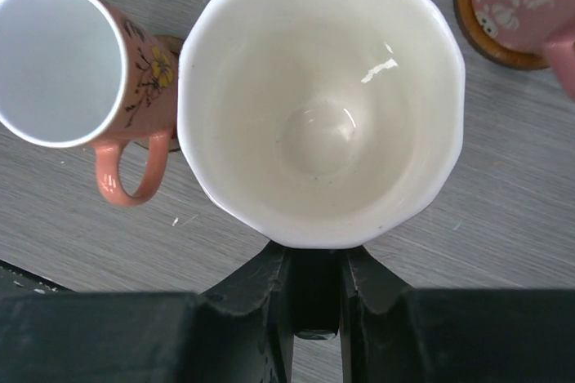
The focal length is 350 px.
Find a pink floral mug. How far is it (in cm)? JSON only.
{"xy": [79, 72], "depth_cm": 21.0}
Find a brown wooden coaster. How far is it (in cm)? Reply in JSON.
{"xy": [522, 60], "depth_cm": 24.0}
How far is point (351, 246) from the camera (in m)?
0.103
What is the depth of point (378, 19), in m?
0.101
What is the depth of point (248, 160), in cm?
11.3
